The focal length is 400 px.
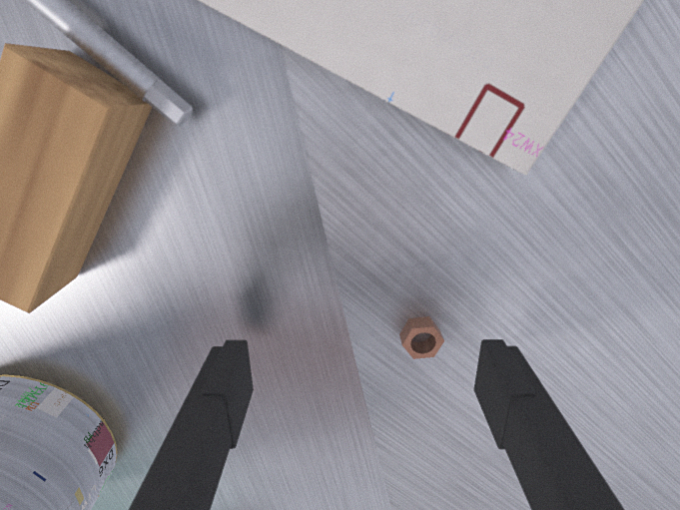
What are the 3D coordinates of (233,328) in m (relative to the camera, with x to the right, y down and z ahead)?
(-0.038, 0.026, 0.142)

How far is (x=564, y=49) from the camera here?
100 millimetres

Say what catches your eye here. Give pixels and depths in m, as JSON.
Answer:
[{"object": "nut", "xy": [424, 345], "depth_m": 0.143}, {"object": "block", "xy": [49, 169], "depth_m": 0.096}]

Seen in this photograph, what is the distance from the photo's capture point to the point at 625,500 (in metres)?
0.183

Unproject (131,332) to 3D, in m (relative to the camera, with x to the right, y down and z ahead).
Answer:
(-0.075, 0.028, 0.142)

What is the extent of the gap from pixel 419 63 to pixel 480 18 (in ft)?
0.056

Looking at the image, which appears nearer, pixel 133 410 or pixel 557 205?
pixel 557 205

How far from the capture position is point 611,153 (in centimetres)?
12.0

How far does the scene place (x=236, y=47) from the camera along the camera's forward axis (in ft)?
0.351

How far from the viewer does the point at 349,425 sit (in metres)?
0.162

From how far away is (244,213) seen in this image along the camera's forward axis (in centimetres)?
12.5

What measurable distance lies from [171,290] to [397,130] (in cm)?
9.1

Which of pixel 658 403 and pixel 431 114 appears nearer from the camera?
pixel 431 114

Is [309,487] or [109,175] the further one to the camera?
[309,487]

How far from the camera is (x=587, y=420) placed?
0.162m

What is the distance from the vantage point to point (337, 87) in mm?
111

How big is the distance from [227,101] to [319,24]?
0.109 ft

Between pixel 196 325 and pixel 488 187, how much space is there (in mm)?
109
